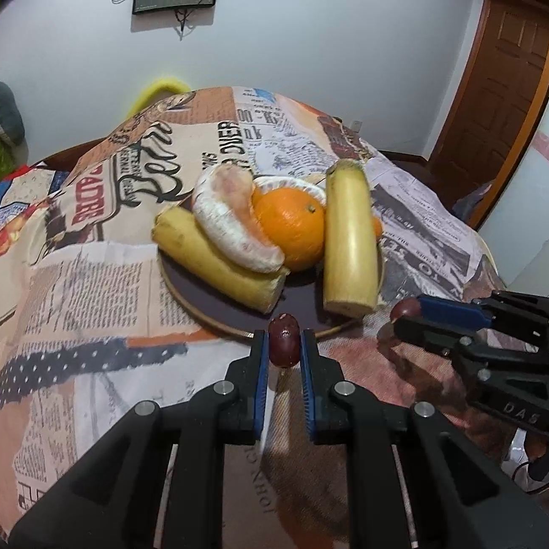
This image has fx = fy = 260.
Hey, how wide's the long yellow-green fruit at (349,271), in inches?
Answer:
1.3 inches wide.
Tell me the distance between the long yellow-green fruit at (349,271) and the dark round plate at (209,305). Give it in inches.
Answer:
roughly 3.7 inches
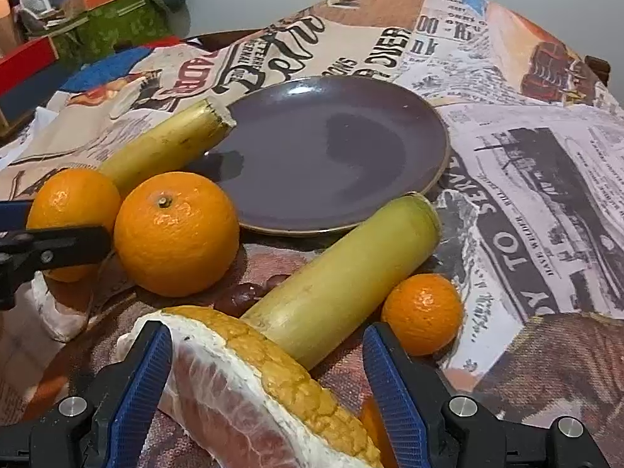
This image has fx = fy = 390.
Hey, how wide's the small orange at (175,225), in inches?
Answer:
2.5 inches wide.
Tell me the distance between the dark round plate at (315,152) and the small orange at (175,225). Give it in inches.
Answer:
roughly 5.7 inches
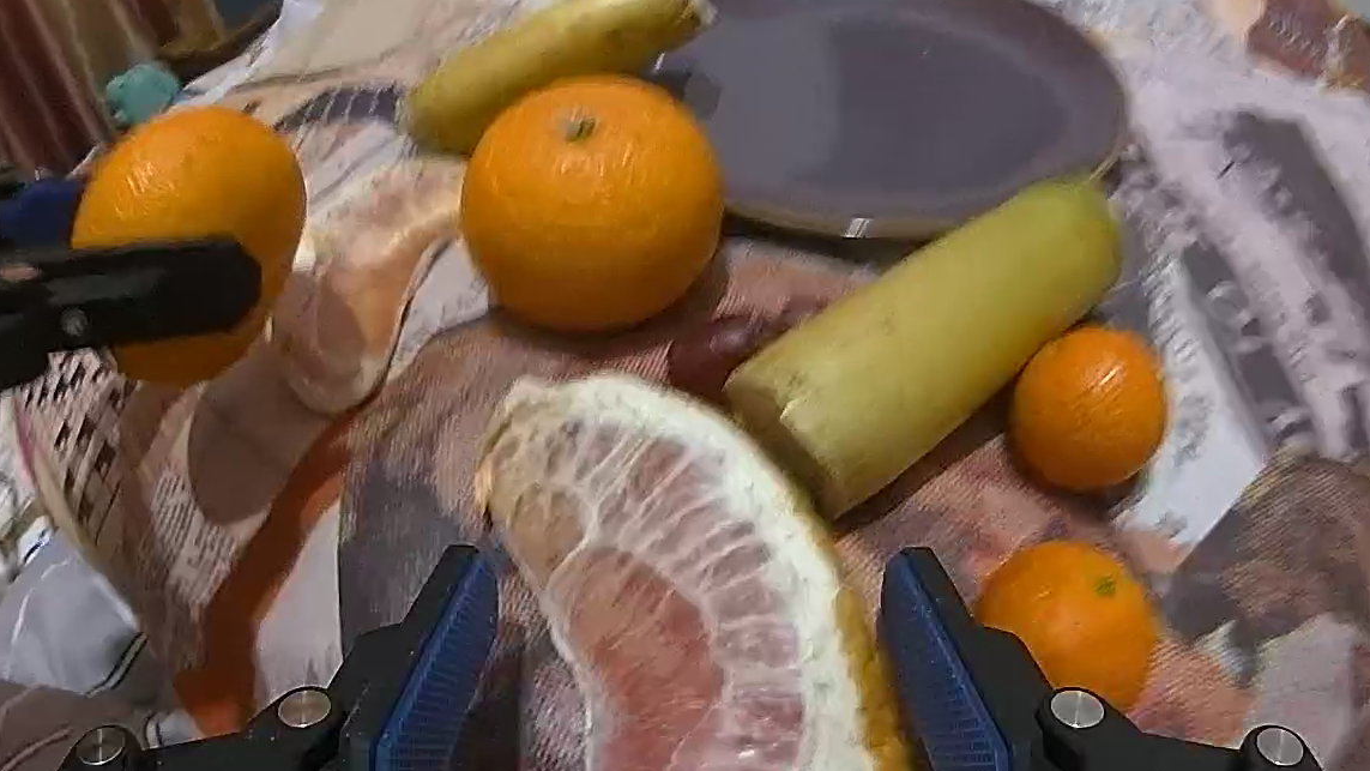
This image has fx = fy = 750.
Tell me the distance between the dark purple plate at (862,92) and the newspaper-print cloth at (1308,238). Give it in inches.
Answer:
roughly 7.0 inches
